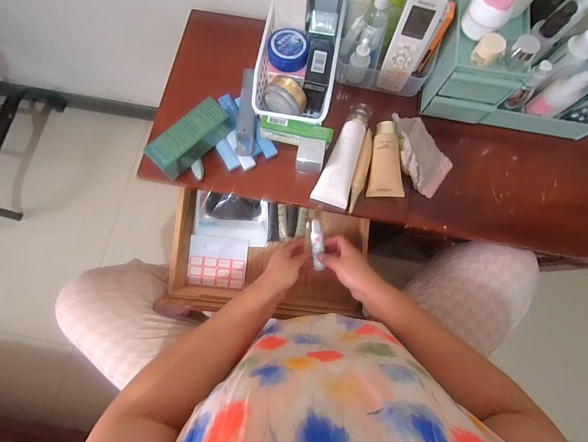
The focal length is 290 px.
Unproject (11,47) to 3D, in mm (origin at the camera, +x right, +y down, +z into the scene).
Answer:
(-788, -483, 797)

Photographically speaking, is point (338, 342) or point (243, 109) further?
point (243, 109)

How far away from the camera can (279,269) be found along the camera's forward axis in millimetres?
472

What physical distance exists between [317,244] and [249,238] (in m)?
0.15

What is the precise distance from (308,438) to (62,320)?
0.46m

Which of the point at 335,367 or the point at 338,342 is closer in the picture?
the point at 335,367

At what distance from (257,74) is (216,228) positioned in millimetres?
302

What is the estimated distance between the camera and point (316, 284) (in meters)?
0.59

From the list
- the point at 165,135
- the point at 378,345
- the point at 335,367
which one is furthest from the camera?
the point at 165,135

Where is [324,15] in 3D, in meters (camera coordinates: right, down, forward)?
(0.051, -0.340, 0.474)

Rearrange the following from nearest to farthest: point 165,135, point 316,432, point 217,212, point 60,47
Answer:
point 316,432 → point 165,135 → point 217,212 → point 60,47

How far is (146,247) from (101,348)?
0.48 m

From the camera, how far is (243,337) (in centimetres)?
40.3

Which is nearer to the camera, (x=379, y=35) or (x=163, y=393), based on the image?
(x=163, y=393)

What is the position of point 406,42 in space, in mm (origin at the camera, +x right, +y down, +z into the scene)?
(174, -277, 444)

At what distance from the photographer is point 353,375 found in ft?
0.96

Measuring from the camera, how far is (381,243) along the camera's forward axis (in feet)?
2.75

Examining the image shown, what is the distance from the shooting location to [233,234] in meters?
0.59

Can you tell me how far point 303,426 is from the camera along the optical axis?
24.6cm

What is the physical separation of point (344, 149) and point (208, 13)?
0.40 m

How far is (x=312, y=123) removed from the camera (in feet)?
1.53

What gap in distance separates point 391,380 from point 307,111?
0.43 m

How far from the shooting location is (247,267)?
0.60m
